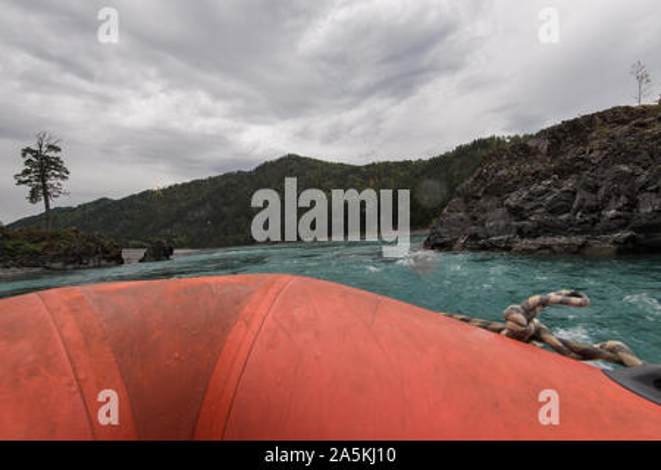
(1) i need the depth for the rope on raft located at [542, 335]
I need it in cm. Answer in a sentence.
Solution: The depth of the rope on raft located at [542, 335] is 51.8 cm.
